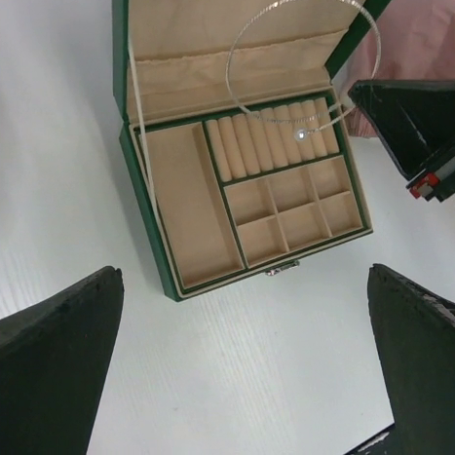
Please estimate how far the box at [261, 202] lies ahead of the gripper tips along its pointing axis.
207 millimeters
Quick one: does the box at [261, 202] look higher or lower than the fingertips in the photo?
higher
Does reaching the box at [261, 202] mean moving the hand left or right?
right
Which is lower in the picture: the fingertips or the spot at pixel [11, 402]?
the spot at pixel [11, 402]
